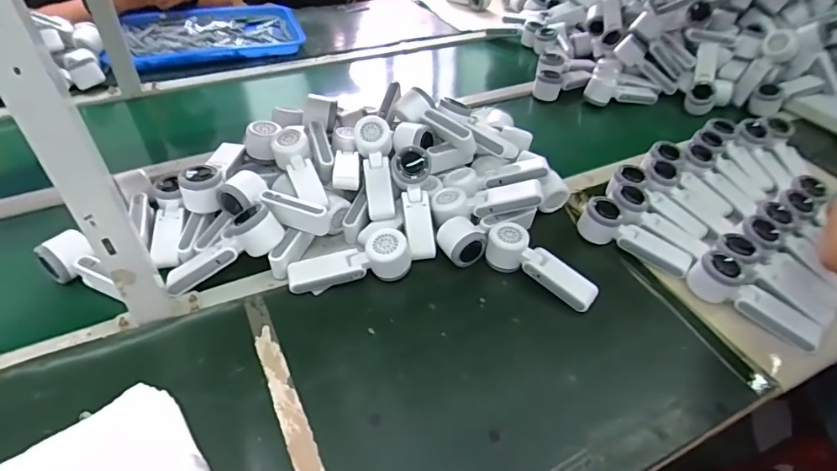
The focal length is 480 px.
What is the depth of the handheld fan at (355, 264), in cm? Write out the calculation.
Opposite edges: (287, 273), (411, 251)
True size ≈ 17.5 cm
Apparent size = √((411 - 287)² + (273 - 251)²) = 126 px
Depth = focal length · true size / apparent size = 480 · 17.5 / 126 = 66.7 cm
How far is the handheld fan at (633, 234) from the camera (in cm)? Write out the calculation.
Opposite edges: (582, 210), (686, 273)
True size ≈ 18.3 cm
Apparent size = √((686 - 582)² + (273 - 210)²) = 122 px
Depth = focal length · true size / apparent size = 480 · 18.3 / 122 = 72.0 cm
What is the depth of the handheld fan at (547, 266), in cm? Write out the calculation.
Opposite edges: (487, 236), (598, 293)
True size ≈ 17.6 cm
Apparent size = √((598 - 487)² + (293 - 236)²) = 125 px
Depth = focal length · true size / apparent size = 480 · 17.6 / 125 = 67.6 cm
